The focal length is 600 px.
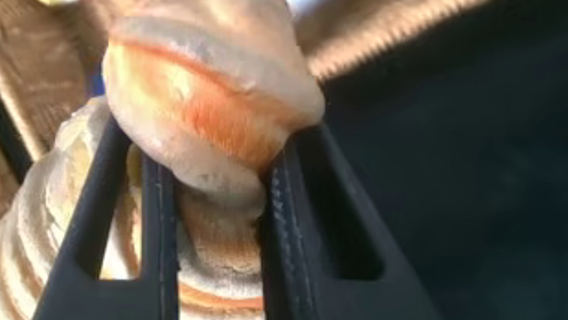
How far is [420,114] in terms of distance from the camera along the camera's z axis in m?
0.295

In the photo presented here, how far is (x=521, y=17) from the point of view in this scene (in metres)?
0.271

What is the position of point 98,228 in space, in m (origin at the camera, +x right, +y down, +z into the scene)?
(-0.028, 0.011, 0.088)

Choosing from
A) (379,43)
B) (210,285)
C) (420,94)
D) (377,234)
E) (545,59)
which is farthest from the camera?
(420,94)

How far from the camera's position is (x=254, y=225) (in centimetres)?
11.2

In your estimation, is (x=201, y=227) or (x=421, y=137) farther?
(x=421, y=137)

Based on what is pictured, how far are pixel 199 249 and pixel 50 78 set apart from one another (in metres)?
0.244

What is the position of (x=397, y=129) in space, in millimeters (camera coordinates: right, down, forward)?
(52, -15, 300)

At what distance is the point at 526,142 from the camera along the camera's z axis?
11.13 inches

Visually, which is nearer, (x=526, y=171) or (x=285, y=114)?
(x=285, y=114)

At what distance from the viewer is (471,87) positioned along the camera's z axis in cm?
28.4

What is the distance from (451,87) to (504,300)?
0.102 metres

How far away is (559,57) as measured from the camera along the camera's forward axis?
270 mm

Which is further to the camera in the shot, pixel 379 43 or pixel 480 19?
pixel 480 19

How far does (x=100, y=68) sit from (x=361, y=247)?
11.25 inches

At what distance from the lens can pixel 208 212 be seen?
108 mm

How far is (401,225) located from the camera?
0.311 meters

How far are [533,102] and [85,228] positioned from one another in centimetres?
23.5

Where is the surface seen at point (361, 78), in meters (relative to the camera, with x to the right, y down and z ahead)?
(0.036, -0.040, 0.299)

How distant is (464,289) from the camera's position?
1.015ft

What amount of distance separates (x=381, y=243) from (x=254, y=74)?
33mm

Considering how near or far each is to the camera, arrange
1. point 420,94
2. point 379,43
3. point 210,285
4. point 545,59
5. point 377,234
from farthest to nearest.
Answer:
point 420,94 → point 545,59 → point 379,43 → point 210,285 → point 377,234

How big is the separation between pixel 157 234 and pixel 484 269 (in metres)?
0.245
